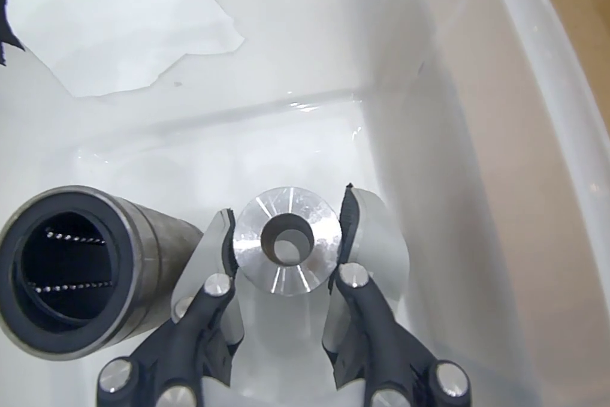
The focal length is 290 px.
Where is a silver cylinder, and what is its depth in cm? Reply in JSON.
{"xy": [87, 268], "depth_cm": 10.4}
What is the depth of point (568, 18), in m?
0.161
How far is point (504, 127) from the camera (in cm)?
6.9
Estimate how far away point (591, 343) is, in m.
0.052
